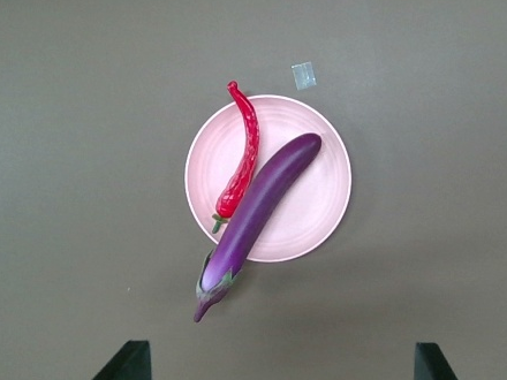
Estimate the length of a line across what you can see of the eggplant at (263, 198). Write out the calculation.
Real size ≈ 22.3 cm
Edges: (198, 300), (306, 133)
Apparent size = √((306 - 198)² + (300 - 133)²) = 199 px
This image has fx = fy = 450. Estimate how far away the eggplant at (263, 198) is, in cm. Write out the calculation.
Distance from the camera = focal length × real size / apparent size = 450 × 22.3 / 199 = 50.4 cm
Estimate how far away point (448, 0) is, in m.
0.527
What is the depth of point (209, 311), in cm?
56.3
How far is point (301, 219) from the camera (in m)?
0.538
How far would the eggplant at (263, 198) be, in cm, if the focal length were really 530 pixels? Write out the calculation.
Distance from the camera = focal length × real size / apparent size = 530 × 22.3 / 199 = 59.4 cm
